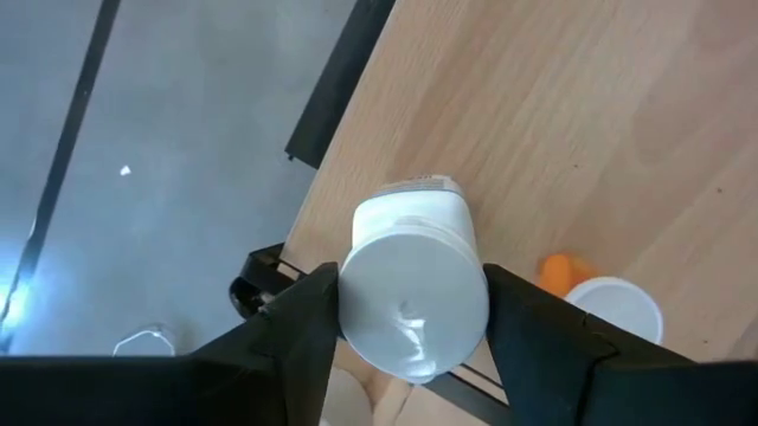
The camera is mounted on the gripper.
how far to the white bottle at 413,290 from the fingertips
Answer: 0.7 in
